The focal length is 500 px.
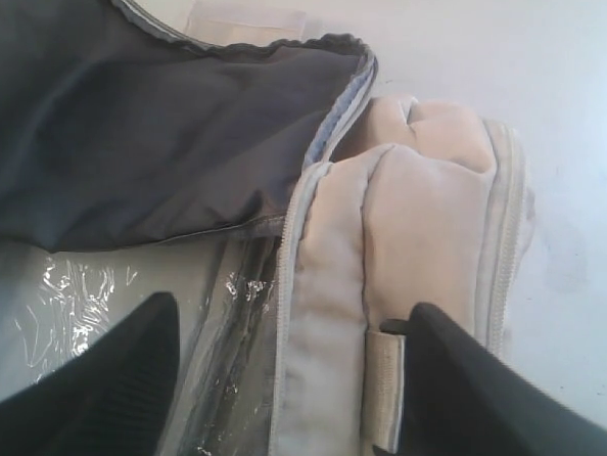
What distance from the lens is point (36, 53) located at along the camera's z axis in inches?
13.19

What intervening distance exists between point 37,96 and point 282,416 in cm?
28.6

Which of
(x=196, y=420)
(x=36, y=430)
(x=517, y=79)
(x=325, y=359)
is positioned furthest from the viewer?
(x=517, y=79)

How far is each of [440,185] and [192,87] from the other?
0.251 metres

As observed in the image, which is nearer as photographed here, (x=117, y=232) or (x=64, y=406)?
(x=64, y=406)

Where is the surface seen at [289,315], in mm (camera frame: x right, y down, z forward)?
(-5, 33, 194)

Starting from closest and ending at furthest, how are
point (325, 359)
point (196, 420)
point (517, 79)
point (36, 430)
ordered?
1. point (36, 430)
2. point (325, 359)
3. point (196, 420)
4. point (517, 79)

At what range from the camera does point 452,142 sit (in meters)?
0.216

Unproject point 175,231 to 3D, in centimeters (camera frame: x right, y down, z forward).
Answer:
(-7.3, 0.2, 28.5)

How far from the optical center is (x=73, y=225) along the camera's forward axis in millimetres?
324

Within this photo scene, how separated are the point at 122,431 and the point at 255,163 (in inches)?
8.04

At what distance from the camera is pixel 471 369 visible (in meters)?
0.089

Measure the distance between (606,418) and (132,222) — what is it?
31.4cm

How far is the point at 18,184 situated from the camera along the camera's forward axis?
13.09 inches

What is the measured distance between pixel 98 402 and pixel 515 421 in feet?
0.197

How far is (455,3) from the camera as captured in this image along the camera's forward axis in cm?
45.2

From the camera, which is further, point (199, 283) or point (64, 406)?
point (199, 283)

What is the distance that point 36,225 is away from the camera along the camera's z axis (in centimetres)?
32.5

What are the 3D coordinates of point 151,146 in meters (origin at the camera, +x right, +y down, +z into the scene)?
(-0.107, -0.057, 0.352)

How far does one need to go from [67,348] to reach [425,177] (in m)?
0.265

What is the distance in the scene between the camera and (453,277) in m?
0.179

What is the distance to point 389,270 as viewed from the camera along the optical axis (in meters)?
0.192
